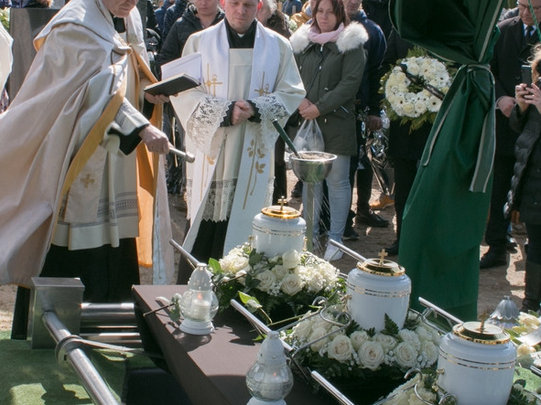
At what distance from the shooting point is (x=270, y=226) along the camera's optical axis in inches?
131

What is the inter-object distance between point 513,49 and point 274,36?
2367 mm

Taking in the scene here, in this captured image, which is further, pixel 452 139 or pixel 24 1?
pixel 24 1

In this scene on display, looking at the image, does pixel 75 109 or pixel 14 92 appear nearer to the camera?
pixel 75 109

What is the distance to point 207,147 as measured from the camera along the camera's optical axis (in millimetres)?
5359

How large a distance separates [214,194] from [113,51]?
1295mm

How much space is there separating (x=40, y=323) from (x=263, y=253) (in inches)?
52.7

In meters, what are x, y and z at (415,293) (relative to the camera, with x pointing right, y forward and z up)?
(0.70, 4.27, -0.44)

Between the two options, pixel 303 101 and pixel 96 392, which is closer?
pixel 96 392

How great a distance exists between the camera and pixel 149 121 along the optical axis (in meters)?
4.68

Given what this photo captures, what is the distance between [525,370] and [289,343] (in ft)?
3.44

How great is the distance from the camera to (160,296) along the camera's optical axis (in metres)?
3.63

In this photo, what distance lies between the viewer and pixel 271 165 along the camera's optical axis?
551cm

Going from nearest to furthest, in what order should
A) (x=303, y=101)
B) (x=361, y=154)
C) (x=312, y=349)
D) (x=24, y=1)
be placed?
(x=312, y=349), (x=303, y=101), (x=361, y=154), (x=24, y=1)

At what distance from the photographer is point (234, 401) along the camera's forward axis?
8.35 feet

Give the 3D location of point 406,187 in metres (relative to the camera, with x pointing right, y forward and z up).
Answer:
(1.12, 7.23, 0.12)

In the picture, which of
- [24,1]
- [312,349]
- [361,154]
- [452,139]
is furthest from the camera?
[24,1]

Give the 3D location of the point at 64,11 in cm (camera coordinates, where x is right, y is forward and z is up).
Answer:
(-106, 440, 98)

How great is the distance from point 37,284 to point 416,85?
398 cm

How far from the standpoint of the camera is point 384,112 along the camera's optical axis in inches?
327

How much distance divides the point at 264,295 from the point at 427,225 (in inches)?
50.1

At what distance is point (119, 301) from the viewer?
4795mm

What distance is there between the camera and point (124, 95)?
4417mm
